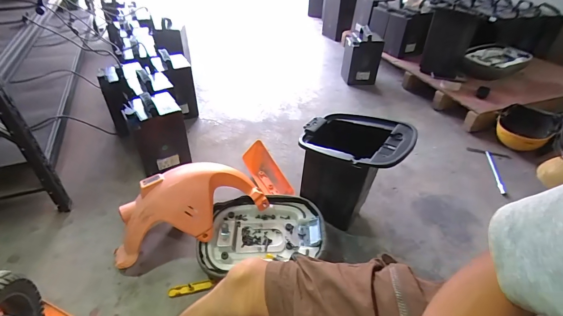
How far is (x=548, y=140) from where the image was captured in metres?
1.340

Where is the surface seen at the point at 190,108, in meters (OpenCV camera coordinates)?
(-0.417, -0.228, 1.391)

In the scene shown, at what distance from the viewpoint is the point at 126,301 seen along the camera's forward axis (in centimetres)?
77.4

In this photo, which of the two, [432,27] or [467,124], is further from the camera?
[432,27]

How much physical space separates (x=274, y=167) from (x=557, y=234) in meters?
0.920

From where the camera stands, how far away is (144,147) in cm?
103.3

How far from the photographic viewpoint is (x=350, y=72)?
200.6 centimetres

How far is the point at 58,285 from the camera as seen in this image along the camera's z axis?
80.5cm

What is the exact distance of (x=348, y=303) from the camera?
38.2 centimetres

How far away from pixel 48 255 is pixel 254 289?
0.773m

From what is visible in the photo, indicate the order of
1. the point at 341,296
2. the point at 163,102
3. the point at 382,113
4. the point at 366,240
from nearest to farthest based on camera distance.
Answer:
the point at 341,296 → the point at 366,240 → the point at 163,102 → the point at 382,113

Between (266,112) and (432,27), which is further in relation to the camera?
(432,27)

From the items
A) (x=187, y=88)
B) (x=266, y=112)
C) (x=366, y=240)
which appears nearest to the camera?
(x=366, y=240)

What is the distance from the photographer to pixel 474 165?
1340 mm

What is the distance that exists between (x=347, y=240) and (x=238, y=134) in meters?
0.690

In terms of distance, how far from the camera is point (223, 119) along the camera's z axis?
1.446 metres

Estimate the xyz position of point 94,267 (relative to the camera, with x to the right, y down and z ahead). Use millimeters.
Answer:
(-514, 303, 839)

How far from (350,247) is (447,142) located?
3.045ft

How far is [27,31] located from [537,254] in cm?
139.2

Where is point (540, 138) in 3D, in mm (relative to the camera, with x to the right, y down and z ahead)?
(1202, -90, 1411)

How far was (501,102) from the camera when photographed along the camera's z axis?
167.9 centimetres

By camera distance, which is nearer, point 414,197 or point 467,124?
point 414,197

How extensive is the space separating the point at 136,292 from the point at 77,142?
67.1cm
